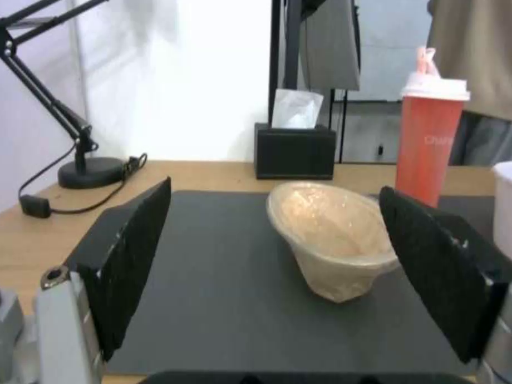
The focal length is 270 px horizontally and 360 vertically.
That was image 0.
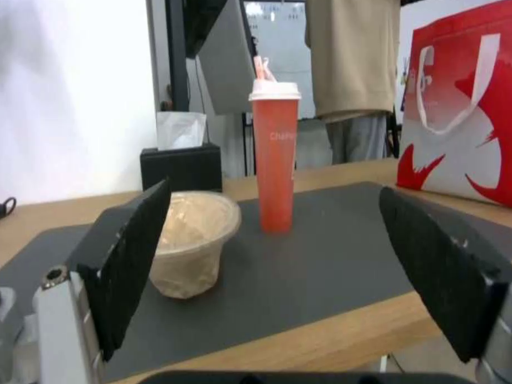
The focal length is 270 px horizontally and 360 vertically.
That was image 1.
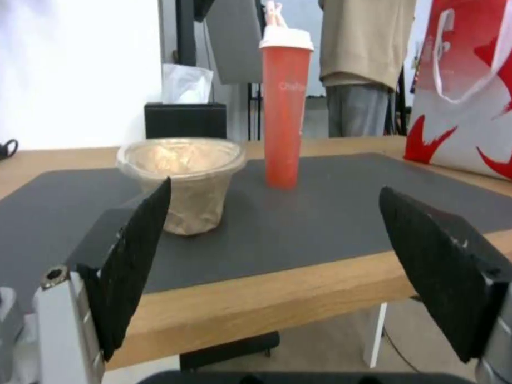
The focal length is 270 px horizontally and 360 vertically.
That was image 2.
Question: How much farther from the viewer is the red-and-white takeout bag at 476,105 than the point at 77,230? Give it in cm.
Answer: 19.4 cm.

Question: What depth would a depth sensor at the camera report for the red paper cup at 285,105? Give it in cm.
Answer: 42.5 cm.

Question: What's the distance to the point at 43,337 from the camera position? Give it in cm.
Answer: 6.0 cm.

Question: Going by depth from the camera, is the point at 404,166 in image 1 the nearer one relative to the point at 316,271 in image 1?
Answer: No.

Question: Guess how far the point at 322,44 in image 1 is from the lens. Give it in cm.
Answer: 125.1 cm.

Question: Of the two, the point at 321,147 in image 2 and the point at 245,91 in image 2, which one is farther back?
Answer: The point at 245,91 in image 2.

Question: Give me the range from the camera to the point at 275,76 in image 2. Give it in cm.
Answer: 41.7 cm.

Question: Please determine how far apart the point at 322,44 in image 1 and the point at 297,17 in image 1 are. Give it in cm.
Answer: 183.9 cm.

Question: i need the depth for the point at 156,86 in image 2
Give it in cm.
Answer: 75.7 cm.

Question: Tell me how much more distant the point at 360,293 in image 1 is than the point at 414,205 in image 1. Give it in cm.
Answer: 21.7 cm.

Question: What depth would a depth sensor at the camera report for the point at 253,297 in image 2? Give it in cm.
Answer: 23.4 cm.

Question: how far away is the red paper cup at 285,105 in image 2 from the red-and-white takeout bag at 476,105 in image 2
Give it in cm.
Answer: 38.1 cm.

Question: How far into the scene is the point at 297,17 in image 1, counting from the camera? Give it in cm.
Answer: 286.2 cm.

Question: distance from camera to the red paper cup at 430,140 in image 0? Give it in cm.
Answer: 38.2 cm.

